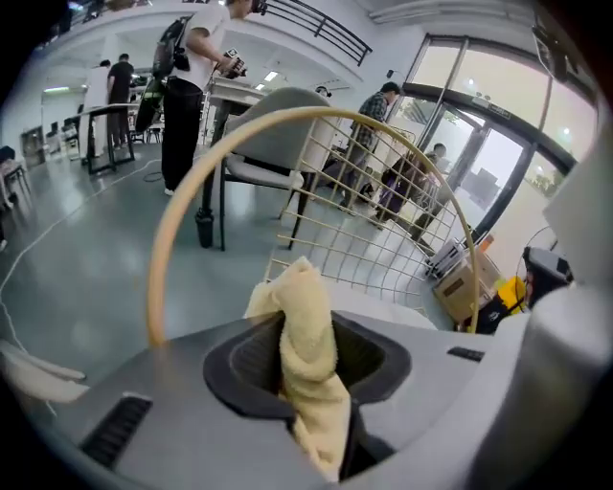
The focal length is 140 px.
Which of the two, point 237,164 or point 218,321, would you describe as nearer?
point 218,321

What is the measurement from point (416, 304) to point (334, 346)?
4.935ft

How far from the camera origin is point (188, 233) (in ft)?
2.398

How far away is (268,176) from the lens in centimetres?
64.3

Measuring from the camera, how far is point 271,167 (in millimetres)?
725

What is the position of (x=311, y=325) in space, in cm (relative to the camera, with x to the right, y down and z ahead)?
(0.4, 5.2, 8.0)

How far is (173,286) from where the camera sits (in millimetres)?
498

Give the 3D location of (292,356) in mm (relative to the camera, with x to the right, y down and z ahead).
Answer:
(-8, 77, 80)

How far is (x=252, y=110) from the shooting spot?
345mm

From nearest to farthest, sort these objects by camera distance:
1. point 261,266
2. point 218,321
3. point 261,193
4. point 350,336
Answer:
1. point 350,336
2. point 218,321
3. point 261,266
4. point 261,193

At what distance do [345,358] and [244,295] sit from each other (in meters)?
0.646

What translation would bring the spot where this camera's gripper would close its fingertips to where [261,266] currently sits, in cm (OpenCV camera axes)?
(-24.7, 9.4, 67.3)

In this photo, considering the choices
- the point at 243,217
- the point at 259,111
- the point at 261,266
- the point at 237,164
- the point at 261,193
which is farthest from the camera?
the point at 261,193

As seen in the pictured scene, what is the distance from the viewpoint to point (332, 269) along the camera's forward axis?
39.82 inches

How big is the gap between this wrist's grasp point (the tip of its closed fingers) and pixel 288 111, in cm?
20.1

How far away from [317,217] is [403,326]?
151.3cm

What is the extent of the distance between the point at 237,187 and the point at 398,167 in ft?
7.869

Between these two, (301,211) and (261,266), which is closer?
(261,266)

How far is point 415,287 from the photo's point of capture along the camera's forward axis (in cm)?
125.2

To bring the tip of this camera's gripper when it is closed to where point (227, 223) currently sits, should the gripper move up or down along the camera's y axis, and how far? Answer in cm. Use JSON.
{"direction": "up", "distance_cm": 16.8}

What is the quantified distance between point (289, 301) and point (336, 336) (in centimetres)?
4.0

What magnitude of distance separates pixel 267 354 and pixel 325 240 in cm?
120.3

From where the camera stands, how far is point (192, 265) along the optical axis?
23.77 inches

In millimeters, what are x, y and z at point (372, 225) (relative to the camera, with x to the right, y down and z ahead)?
(1024, -227, 2059)

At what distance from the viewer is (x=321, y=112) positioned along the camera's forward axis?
0.152m

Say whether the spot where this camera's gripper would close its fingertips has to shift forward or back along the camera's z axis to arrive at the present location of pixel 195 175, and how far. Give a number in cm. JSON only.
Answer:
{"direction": "back", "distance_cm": 2.1}

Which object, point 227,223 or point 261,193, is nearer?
point 227,223
